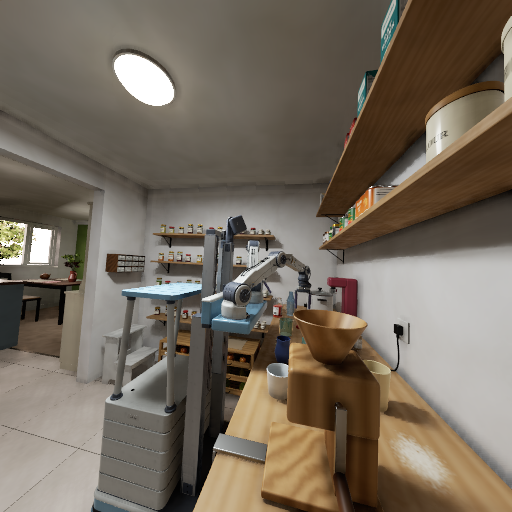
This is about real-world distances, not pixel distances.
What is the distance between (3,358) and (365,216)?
4.13 m

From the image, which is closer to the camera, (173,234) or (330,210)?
(330,210)

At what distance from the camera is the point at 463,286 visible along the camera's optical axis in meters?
0.53

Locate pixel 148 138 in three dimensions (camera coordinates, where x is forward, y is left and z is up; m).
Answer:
(1.543, 0.876, 0.957)

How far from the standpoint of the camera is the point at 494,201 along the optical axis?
1.496 ft

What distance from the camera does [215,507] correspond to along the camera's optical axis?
328 mm

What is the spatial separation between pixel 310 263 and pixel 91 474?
7.444 feet

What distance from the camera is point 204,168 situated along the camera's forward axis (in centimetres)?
198.6

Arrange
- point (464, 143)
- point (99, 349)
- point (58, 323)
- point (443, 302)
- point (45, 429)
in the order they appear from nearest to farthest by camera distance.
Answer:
1. point (464, 143)
2. point (443, 302)
3. point (45, 429)
4. point (99, 349)
5. point (58, 323)

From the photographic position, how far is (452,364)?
21.87 inches

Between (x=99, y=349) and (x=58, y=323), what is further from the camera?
(x=58, y=323)

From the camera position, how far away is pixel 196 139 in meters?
1.52

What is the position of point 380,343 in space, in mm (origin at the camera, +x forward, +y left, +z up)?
(1005, -661, -465)

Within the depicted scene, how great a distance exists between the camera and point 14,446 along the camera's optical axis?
1.28 m

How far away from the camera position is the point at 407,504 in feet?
1.13

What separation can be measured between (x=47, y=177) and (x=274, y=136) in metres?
2.97

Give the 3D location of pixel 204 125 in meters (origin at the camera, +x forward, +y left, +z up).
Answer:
(1.365, 0.371, 0.941)

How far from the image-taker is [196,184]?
2.40m

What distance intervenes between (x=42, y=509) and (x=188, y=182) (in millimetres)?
2623

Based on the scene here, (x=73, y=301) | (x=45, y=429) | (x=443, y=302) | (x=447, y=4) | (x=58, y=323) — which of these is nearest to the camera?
(x=447, y=4)

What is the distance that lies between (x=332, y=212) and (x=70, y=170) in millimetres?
2447

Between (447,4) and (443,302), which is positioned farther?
(443,302)

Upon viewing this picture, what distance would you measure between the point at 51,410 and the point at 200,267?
1742 millimetres
